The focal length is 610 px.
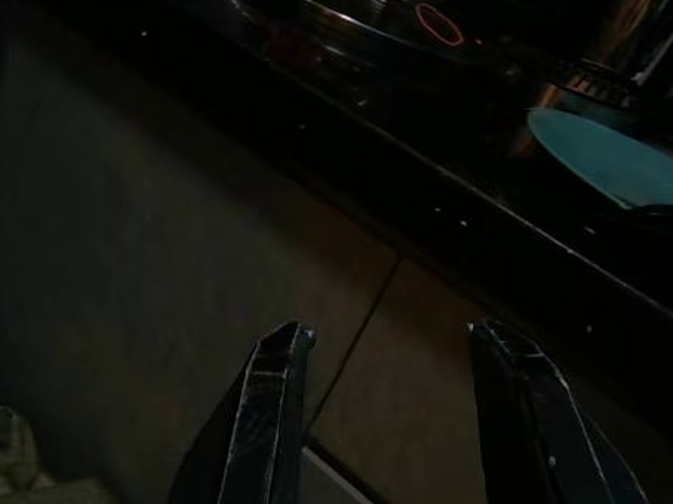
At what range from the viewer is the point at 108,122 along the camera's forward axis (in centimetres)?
45.6

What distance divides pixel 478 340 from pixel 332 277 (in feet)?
0.93

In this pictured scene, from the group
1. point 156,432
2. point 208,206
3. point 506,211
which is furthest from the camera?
point 156,432

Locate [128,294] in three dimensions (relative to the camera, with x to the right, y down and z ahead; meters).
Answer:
(-0.168, 0.034, 0.492)

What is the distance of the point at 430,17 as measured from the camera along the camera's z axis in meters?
0.53

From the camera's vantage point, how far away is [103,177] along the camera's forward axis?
47.6 centimetres

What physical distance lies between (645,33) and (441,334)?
353 millimetres

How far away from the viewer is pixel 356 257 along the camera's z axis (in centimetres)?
37.0

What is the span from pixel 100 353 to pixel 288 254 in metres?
0.24

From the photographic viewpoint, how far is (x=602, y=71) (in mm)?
538

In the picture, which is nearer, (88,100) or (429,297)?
(429,297)

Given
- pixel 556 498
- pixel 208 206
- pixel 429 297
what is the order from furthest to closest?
pixel 208 206 > pixel 429 297 > pixel 556 498

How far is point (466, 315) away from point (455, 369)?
36 mm

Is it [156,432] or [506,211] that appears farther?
[156,432]

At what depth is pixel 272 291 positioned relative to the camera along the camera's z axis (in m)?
0.41

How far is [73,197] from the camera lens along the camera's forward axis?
50.0cm

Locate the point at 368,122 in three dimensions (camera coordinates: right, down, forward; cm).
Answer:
(1.7, -6.8, 32.4)

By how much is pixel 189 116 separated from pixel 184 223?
0.08 meters

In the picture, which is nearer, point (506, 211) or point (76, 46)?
point (506, 211)

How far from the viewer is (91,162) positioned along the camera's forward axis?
18.86 inches

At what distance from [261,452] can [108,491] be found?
578 millimetres

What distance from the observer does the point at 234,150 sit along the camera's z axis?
1.310ft

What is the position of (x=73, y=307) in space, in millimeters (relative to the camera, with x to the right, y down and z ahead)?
(-231, 49, 535)
